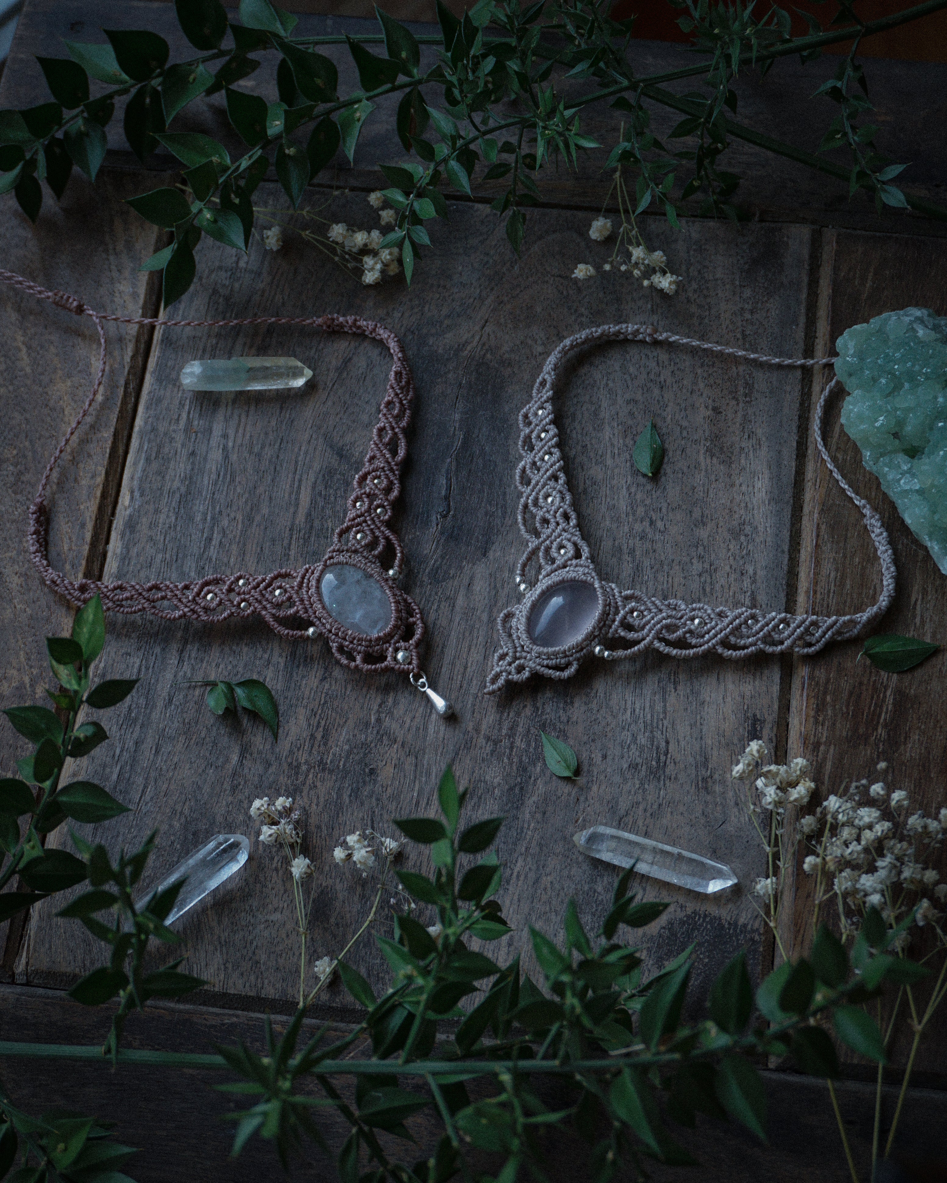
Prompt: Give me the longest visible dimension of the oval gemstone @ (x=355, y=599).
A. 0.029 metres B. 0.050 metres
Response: A

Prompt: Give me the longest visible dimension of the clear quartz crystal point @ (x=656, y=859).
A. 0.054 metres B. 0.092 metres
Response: A

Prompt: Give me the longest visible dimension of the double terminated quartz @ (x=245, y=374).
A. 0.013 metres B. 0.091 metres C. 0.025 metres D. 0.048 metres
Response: D

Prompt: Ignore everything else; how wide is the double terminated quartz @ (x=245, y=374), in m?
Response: 0.012 metres

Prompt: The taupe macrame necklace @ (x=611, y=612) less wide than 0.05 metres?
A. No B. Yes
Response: A

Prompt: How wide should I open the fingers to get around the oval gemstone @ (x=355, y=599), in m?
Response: 0.019 metres

